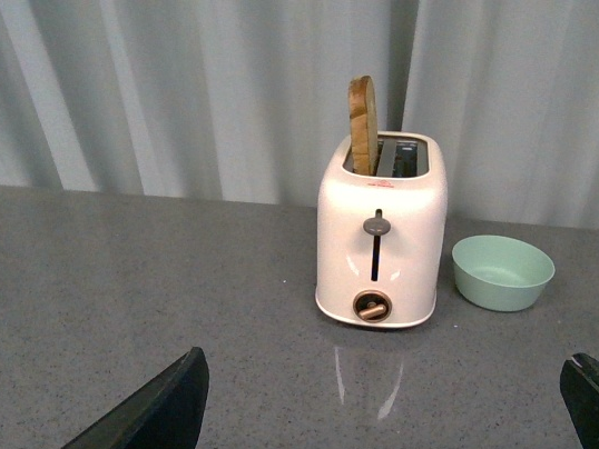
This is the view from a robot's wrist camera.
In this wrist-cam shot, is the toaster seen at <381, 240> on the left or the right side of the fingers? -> Right
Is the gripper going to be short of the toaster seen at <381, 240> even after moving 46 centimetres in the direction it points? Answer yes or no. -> No
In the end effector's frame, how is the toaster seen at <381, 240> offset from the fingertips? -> Right by 2.9 centimetres, down by 11.0 centimetres, forward by 29.4 centimetres
